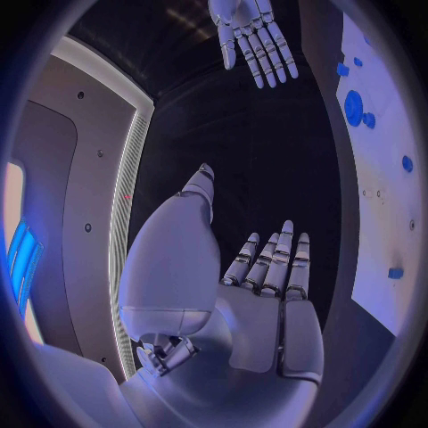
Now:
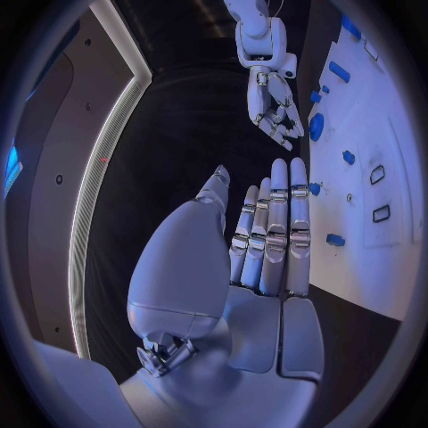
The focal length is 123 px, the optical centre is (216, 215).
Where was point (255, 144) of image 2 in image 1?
[277, 138]
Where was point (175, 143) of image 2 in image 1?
[192, 163]
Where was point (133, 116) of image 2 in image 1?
[145, 147]
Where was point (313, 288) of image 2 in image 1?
[366, 321]
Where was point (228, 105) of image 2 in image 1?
[238, 105]
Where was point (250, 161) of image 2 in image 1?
[276, 161]
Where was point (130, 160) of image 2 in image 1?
[151, 191]
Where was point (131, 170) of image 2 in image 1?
[154, 202]
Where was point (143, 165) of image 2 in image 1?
[164, 194]
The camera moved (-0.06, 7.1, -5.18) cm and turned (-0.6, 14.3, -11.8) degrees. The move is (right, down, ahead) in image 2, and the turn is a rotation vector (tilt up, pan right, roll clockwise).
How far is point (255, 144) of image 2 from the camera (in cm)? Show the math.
In image 1: (277, 138)
Lens distortion: too large to triangulate
Depth ≈ 63.4 cm
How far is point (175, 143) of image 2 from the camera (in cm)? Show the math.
In image 1: (192, 163)
Lens distortion: too large to triangulate
Depth ≈ 74.2 cm
